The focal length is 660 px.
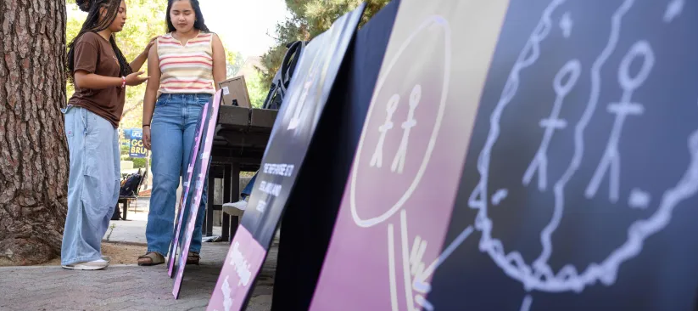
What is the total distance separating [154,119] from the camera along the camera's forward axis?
4774mm

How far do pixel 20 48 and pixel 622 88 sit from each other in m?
6.03

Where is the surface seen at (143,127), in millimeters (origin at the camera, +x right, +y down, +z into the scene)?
(-1598, -215, 5126)

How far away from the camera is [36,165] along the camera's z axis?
5798 millimetres

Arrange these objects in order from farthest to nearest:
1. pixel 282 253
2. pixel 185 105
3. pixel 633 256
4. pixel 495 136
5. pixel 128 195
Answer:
pixel 128 195 → pixel 185 105 → pixel 282 253 → pixel 495 136 → pixel 633 256

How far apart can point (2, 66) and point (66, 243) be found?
6.04 ft

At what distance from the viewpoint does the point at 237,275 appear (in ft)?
6.71

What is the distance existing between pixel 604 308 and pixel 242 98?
3793mm

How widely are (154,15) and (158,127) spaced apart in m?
22.0

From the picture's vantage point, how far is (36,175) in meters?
5.78

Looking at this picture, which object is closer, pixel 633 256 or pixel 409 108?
pixel 633 256

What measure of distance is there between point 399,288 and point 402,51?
610 millimetres

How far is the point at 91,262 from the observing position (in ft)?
16.3

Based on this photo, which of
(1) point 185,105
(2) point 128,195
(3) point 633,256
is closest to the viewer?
(3) point 633,256

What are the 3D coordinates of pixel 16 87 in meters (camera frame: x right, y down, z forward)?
(-2.93, -0.60, 5.77)

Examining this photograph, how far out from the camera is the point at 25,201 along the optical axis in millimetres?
5690

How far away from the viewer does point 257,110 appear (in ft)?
12.7

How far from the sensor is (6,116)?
5.73 metres

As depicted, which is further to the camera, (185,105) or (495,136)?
(185,105)

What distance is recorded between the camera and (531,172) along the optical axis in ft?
2.96

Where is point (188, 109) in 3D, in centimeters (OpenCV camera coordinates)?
(-116, -33, 478)

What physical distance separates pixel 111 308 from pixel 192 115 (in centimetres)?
174

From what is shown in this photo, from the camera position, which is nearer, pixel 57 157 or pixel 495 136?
pixel 495 136
